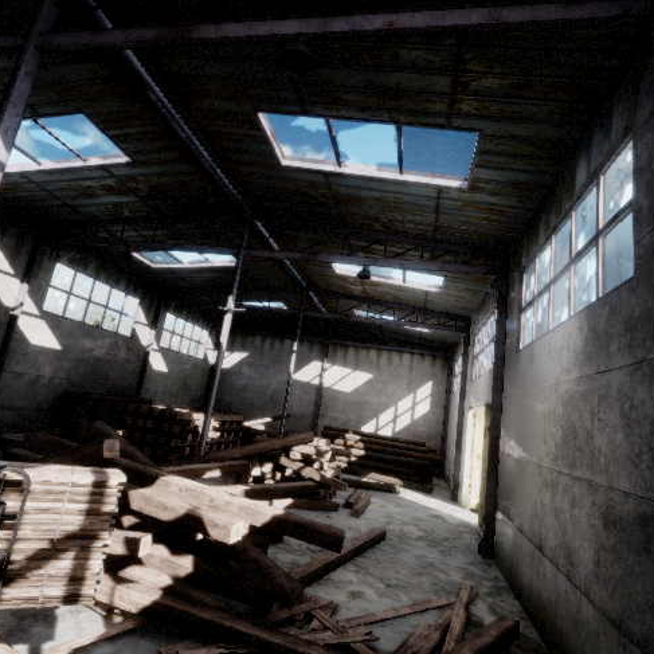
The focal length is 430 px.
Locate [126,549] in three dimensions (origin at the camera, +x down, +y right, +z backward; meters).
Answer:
(2.86, -2.58, -5.59)

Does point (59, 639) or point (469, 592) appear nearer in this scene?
point (59, 639)

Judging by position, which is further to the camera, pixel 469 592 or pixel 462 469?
pixel 462 469

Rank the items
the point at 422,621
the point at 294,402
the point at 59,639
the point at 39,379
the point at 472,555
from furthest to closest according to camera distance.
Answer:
the point at 294,402, the point at 39,379, the point at 472,555, the point at 422,621, the point at 59,639

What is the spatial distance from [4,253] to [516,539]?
16.9 meters

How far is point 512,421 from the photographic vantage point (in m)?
9.98

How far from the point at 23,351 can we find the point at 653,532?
18.0 m

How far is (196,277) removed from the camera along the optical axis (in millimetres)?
20972

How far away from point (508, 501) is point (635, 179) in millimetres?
7238

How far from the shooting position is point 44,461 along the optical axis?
6548 millimetres

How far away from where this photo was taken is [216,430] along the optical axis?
17749 millimetres

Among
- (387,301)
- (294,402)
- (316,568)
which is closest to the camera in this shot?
(316,568)

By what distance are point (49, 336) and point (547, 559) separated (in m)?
17.3

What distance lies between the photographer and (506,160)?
8194 millimetres

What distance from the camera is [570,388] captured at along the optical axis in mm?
6527

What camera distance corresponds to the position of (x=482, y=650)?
18.7 ft

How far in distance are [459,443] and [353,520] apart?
8.09 m

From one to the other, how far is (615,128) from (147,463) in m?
8.75

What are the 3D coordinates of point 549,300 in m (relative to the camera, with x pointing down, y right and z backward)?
(-0.52, 4.18, -8.15)

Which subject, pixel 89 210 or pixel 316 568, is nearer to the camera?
pixel 316 568

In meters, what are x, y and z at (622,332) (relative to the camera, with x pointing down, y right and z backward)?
(0.05, 3.39, -5.02)

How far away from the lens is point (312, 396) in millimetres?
28301

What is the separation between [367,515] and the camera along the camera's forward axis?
13.3 meters
